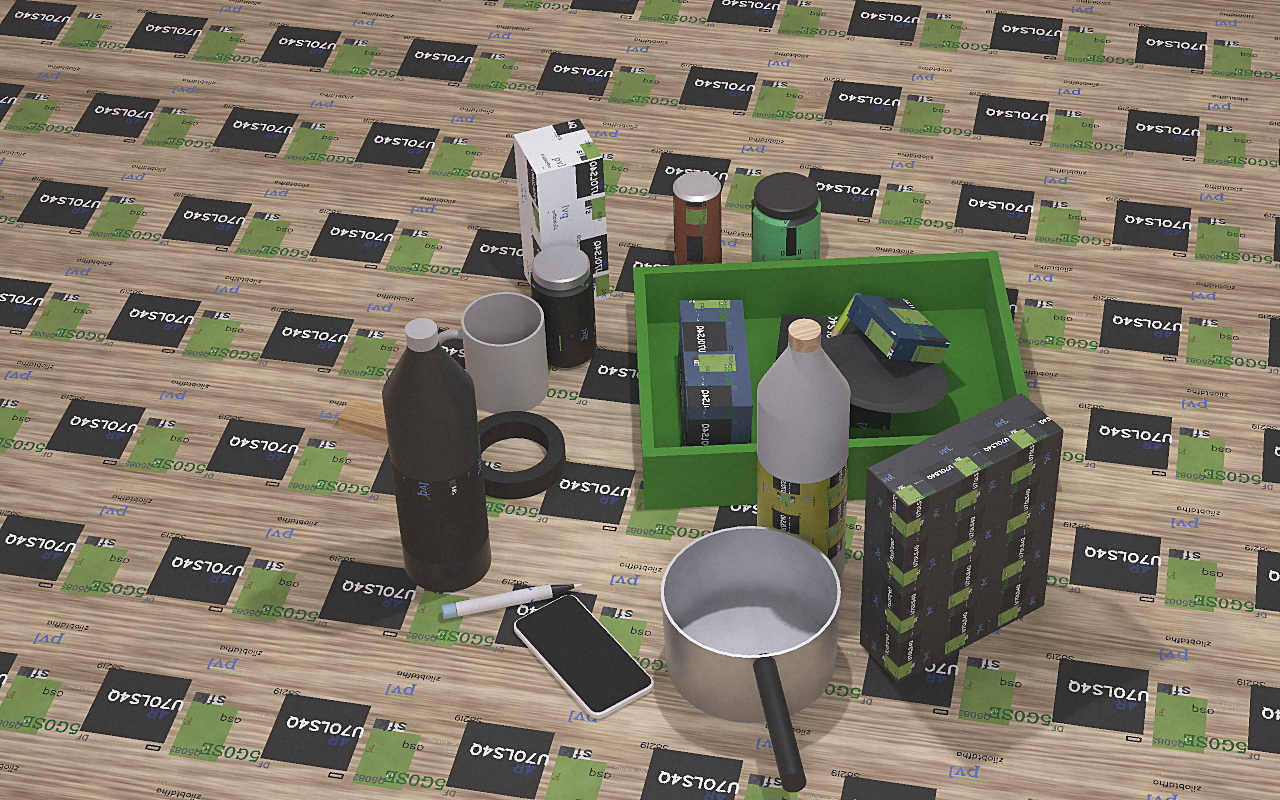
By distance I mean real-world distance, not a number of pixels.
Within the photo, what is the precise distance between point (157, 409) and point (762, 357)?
2.161 ft

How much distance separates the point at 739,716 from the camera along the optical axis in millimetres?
2419

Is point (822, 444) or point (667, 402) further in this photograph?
point (667, 402)

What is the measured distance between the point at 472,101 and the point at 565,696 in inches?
38.58

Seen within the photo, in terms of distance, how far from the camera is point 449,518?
249.1cm

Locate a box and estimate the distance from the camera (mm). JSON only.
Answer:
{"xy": [714, 373], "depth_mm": 2635}

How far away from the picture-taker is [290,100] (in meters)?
3.19

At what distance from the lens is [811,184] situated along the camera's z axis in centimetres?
284.1

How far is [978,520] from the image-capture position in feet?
7.77

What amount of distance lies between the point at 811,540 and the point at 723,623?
0.12 meters

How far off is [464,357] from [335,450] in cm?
19.4

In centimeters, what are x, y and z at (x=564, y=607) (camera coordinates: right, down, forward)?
(-7.4, 20.5, 252.9)

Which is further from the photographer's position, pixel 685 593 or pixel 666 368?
pixel 666 368

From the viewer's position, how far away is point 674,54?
3233mm

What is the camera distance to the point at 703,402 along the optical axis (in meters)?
2.60

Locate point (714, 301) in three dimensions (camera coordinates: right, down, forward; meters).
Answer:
(0.079, -0.105, 2.720)

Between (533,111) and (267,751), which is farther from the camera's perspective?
(533,111)

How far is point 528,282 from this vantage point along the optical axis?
2912 mm

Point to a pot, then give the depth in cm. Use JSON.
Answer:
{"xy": [752, 616], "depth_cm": 251.8}
